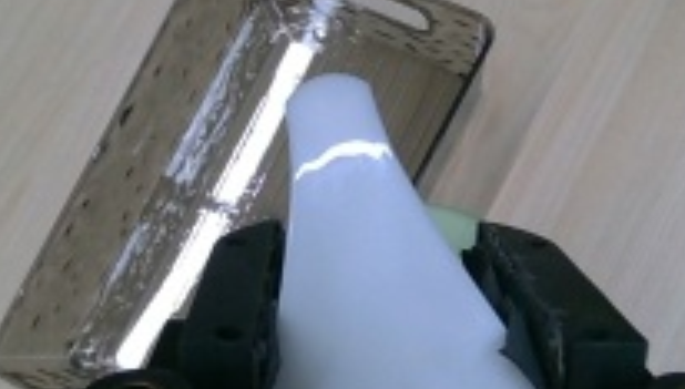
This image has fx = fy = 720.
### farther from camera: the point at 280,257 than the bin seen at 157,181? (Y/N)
N

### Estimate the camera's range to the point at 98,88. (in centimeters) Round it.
46

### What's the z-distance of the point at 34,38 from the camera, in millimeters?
468

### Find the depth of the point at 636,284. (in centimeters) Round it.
39

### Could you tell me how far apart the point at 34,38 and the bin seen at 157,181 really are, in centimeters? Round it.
13

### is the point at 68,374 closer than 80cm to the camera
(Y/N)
Y

